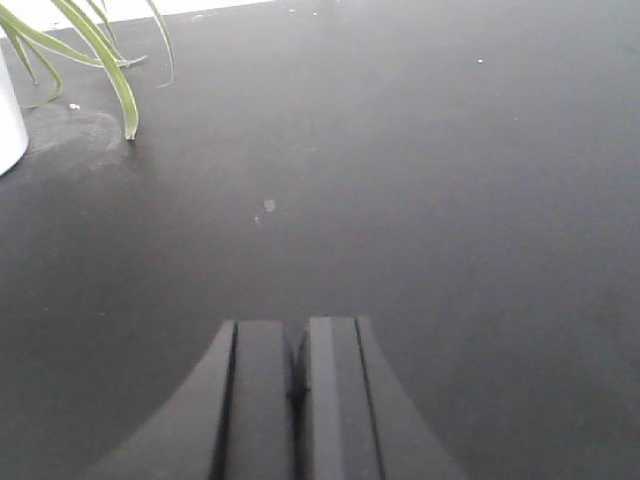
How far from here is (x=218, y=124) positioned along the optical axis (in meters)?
0.50

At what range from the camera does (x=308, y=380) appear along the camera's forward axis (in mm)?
99

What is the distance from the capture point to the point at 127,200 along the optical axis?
41.9 cm

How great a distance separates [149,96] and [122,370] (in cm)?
35.2

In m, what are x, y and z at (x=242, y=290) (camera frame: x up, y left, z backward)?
(-0.029, 0.045, -0.331)

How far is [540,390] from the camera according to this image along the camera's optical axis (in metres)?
0.26

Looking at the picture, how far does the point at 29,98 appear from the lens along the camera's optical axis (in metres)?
0.58

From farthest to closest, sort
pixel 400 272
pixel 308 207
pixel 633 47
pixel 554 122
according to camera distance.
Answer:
pixel 633 47, pixel 554 122, pixel 308 207, pixel 400 272

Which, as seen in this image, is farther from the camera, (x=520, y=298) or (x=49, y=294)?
(x=49, y=294)

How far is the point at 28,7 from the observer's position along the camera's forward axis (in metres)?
0.76

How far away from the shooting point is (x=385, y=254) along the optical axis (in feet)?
1.12

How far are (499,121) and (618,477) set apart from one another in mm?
284

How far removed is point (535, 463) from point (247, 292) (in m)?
0.17

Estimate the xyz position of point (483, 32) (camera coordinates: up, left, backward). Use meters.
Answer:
(0.213, -0.168, -0.586)

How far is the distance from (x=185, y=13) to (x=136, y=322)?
22.94 inches

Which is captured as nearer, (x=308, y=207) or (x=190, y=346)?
(x=190, y=346)

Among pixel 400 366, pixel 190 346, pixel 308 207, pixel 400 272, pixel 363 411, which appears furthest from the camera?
pixel 308 207

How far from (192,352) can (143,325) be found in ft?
0.12

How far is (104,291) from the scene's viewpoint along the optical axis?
1.122ft

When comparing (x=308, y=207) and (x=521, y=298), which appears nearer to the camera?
(x=521, y=298)

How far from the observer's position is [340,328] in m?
0.11

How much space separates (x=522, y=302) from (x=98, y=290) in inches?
9.57

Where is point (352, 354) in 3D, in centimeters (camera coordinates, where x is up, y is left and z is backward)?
(-2.1, -0.6, -10.5)
